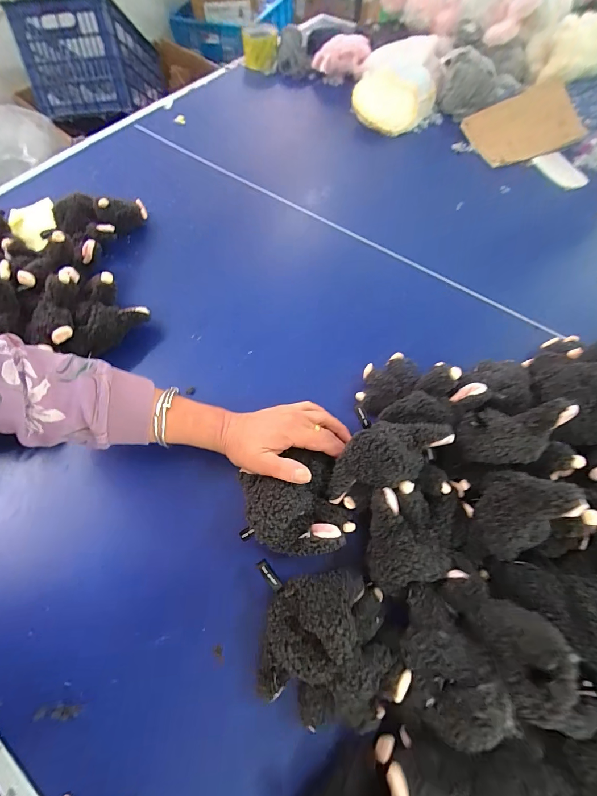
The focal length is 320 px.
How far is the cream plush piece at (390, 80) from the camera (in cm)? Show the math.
Edges: (395, 41), (395, 136)
Real size ≈ 21.7 cm
Apparent size = 136 − 41 = 95 px
Distance = focal length × real size / apparent size = 320 × 21.7 / 95 = 73.1 cm
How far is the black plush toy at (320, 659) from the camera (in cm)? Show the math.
Edges: (330, 570), (329, 723)
Real size ≈ 13.9 cm
Apparent size = √((330 − 329)² + (723 − 570)²) = 153 px
Distance = focal length × real size / apparent size = 320 × 13.9 / 153 = 29.1 cm
